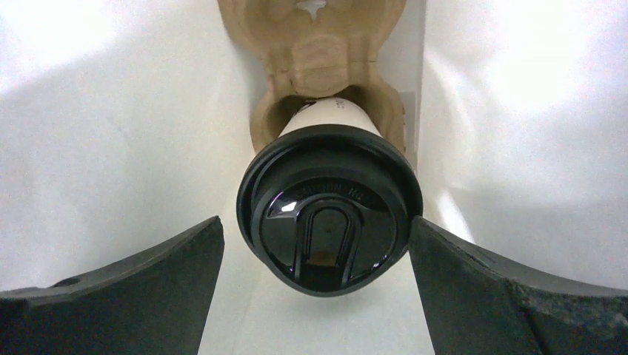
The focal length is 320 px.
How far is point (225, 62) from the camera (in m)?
0.24
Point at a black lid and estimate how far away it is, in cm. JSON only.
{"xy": [330, 203], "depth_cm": 13.2}
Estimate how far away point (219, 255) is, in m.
0.14
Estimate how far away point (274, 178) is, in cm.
13.2
